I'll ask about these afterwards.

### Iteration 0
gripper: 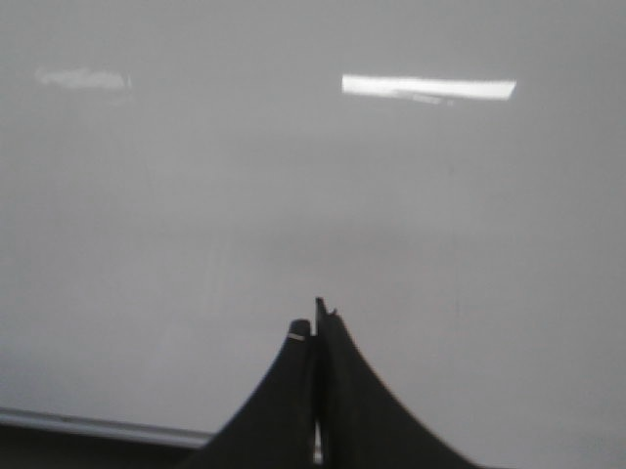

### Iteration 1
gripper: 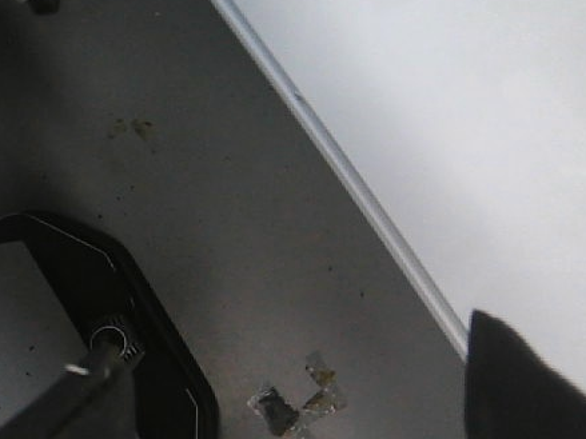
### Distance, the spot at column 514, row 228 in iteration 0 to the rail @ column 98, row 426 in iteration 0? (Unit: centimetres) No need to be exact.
approximately 42 centimeters

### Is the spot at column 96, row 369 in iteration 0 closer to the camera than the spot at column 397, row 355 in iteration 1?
yes

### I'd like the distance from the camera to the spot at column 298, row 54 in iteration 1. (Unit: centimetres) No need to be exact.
approximately 43 centimeters

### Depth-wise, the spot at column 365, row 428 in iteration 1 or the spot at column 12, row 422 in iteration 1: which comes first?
the spot at column 12, row 422 in iteration 1

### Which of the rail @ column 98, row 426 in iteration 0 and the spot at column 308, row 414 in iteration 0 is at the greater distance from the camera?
the rail @ column 98, row 426 in iteration 0

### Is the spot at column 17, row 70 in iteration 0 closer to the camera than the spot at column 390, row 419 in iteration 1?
yes

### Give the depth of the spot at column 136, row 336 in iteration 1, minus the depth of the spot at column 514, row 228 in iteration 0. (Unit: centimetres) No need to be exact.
56 centimeters

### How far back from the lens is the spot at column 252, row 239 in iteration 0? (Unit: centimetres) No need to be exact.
approximately 40 centimeters

